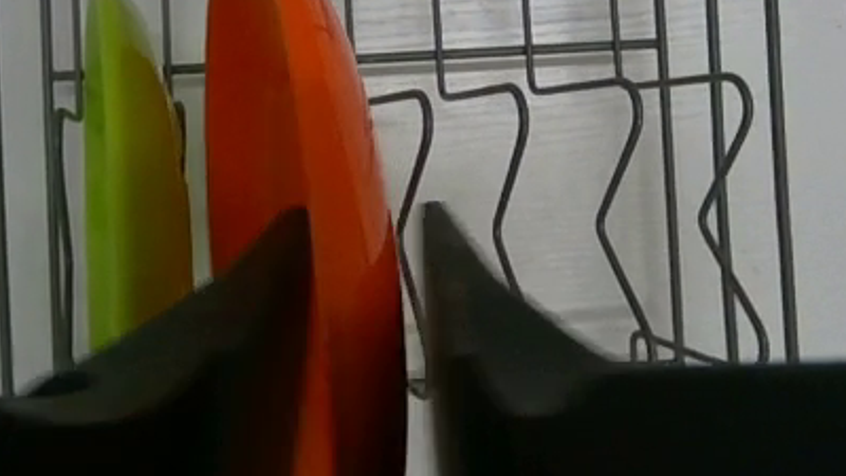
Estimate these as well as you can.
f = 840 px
Would the part of the lime green plate at [140, 254] be in the half of this photo touching the neighbouring image if the neighbour went on the right? Answer in JSON. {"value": "no"}
The lime green plate at [140, 254] sits toward which compass direction, west or east, if this photo was taken with the camera level and looking north? Answer in JSON. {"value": "west"}
